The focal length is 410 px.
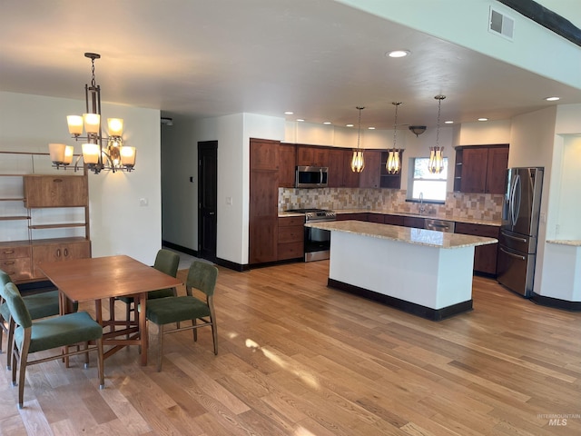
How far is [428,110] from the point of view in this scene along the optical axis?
5836mm

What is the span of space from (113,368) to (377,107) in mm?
4516

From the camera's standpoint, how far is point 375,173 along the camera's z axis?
28.4 feet

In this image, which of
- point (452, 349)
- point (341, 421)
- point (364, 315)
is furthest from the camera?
point (364, 315)

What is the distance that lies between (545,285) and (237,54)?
485cm

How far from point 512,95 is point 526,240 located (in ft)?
6.81

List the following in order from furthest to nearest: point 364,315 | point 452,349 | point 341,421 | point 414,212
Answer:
point 414,212 > point 364,315 > point 452,349 > point 341,421

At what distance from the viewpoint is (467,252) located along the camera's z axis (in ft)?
16.2

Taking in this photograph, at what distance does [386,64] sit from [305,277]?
3864 mm

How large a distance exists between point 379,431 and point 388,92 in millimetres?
3474

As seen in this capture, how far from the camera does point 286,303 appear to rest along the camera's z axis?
203 inches

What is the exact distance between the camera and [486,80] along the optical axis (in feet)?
12.9

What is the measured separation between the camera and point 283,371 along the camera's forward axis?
3393 millimetres

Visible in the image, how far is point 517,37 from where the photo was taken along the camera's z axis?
338 cm

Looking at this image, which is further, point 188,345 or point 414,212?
point 414,212

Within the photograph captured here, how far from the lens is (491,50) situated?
3.14 m

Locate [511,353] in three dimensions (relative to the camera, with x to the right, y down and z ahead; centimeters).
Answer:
(208, 128, 383)

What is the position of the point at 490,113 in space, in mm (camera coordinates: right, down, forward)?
(2907, -1523, 5898)

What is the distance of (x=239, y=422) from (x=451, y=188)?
627cm

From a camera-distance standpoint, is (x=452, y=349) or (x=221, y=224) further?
(x=221, y=224)

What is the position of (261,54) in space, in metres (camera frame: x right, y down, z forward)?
(-0.23, -1.32, 3.28)

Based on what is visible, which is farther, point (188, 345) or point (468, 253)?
point (468, 253)

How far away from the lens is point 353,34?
2.74 meters
